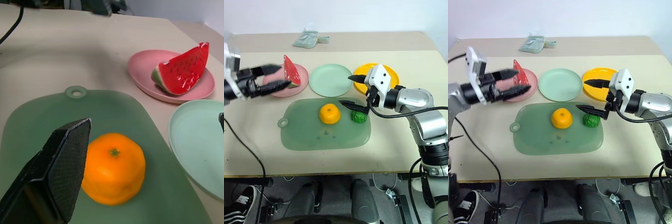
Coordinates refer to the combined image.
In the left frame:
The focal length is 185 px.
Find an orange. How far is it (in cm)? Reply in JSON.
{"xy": [113, 168], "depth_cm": 17.3}
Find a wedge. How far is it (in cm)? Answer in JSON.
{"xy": [182, 70], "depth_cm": 37.6}
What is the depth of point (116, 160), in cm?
17.9
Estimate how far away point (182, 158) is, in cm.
26.2
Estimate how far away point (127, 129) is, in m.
0.287
